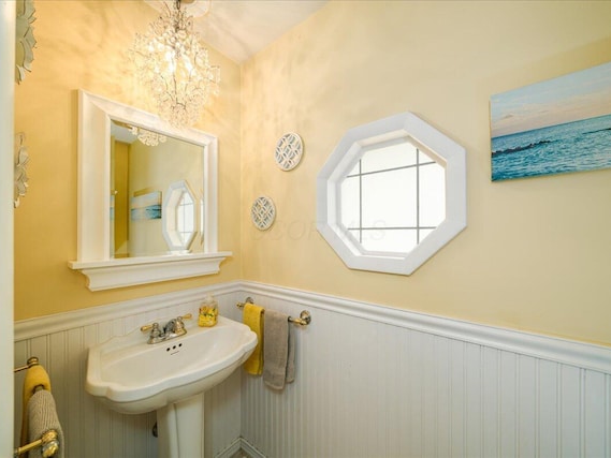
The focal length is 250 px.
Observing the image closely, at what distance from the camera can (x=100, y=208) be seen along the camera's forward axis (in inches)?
43.7

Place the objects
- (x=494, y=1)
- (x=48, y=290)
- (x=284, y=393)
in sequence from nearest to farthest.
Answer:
(x=494, y=1) → (x=48, y=290) → (x=284, y=393)

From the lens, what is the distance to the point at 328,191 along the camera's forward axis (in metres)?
1.25

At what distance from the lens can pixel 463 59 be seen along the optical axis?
2.90 ft

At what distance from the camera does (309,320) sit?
1.30 meters

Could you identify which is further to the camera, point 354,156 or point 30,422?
point 354,156

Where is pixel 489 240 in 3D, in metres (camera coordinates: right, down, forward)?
(0.64, 0.04, 0.83)

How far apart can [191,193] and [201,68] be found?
64 cm

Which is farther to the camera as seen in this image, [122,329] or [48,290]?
[122,329]

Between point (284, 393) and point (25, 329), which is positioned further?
point (284, 393)

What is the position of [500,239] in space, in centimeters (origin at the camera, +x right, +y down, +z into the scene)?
(67, 4, 81)

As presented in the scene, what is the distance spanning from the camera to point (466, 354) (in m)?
0.88

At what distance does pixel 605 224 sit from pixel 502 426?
72 cm

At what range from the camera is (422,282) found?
97 cm

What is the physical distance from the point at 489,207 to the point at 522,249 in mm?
168

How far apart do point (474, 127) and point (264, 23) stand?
1.23 meters

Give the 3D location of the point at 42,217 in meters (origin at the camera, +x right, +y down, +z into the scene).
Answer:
(-0.99, -0.04, 0.98)

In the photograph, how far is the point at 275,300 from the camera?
1.47 m

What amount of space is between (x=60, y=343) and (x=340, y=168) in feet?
4.58

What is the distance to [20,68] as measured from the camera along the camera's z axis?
1.85 ft

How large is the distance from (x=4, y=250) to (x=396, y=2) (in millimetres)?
1460

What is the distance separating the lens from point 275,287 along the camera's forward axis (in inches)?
57.6

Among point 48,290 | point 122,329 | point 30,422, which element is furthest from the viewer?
point 122,329
